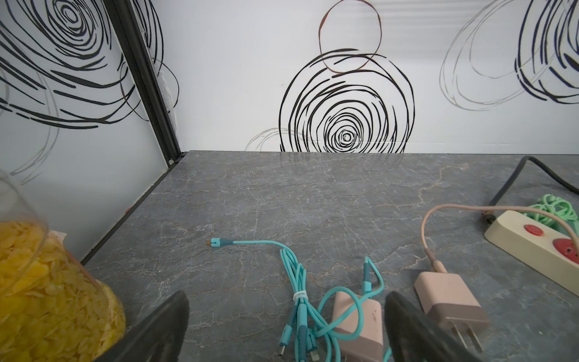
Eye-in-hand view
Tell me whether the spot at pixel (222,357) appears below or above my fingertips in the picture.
below

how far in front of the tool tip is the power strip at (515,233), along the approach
about 12.9 cm

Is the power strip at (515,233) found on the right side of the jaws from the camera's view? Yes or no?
yes

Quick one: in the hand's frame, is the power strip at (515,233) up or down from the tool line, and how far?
down 7.2 cm

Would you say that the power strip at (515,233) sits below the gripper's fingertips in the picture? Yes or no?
no

